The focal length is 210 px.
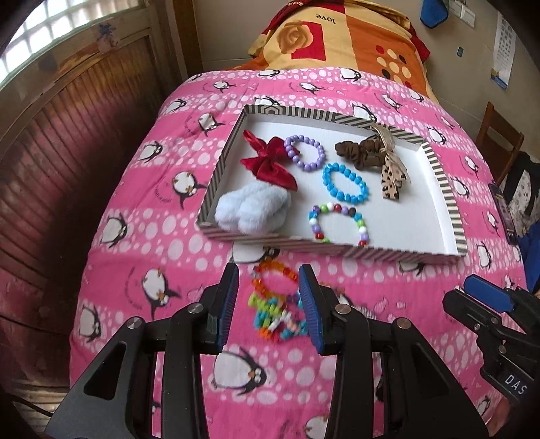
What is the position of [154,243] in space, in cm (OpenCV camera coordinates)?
(-13.3, 2.6, 22.1)

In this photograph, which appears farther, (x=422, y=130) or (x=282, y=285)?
(x=422, y=130)

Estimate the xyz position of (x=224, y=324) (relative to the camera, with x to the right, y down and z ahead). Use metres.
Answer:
(-0.017, 0.042, 0.076)

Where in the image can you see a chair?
(500, 142)

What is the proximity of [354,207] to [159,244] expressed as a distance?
0.23 meters

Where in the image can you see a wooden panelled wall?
(68, 142)

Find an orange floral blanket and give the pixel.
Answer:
(338, 37)

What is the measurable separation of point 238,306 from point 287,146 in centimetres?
20.8

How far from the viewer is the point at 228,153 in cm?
26.0

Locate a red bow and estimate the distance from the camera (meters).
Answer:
[270,164], 0.237 meters

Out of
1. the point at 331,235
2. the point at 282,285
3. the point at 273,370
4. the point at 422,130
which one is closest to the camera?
the point at 273,370

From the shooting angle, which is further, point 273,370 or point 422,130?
point 422,130

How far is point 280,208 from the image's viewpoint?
214 mm

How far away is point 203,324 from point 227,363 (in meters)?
0.13

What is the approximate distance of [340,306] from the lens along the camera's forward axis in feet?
0.26

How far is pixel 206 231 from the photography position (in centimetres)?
20.7

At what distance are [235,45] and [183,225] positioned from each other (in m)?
0.71

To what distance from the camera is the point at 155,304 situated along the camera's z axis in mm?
186

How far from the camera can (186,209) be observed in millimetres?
243

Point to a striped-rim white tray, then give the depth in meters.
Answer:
(338, 249), 0.192 meters

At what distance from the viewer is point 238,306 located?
0.19 m

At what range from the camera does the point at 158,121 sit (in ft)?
1.11
